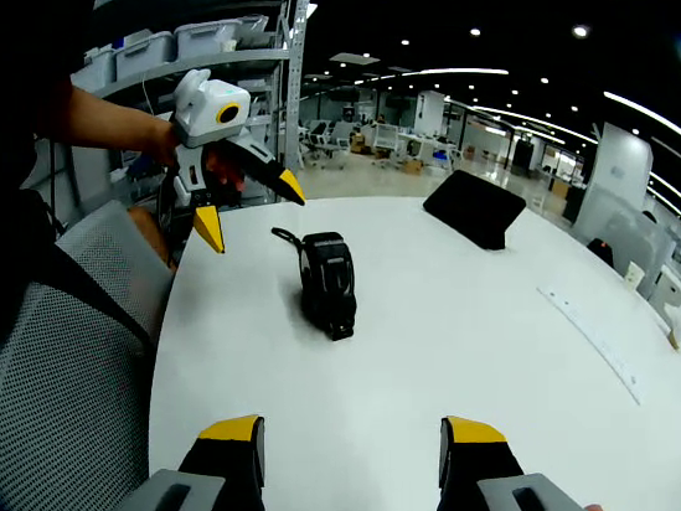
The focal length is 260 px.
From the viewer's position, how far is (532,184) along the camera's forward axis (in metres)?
4.008

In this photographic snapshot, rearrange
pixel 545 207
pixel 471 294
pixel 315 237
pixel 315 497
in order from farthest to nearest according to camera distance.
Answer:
pixel 545 207, pixel 471 294, pixel 315 237, pixel 315 497

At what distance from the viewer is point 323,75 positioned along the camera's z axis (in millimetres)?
4954

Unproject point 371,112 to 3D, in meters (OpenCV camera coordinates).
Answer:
(0.645, -3.231, 5.238)

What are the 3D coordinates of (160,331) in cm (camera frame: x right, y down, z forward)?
(-23.5, 9.0, 27.3)

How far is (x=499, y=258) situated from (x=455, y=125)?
5.742 m

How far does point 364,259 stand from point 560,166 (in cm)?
550.9

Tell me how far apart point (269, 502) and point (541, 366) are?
0.323 meters

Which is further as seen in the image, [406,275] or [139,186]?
[139,186]

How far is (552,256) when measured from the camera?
0.505 meters

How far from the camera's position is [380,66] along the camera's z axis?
454.5 cm

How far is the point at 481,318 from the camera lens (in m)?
0.302

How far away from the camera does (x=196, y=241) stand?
0.443m

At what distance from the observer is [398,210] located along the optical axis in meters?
0.610

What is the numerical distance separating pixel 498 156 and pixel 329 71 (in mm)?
4093

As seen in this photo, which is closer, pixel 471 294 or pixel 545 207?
pixel 471 294

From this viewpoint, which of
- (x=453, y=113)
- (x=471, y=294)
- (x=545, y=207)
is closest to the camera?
(x=471, y=294)

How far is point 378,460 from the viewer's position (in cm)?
15.4

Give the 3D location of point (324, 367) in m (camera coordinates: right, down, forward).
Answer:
(-0.016, 0.106, 0.232)

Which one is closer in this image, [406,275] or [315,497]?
[315,497]

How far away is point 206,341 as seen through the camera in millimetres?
247

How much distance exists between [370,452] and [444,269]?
30.7 centimetres

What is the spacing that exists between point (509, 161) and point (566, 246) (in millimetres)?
5149
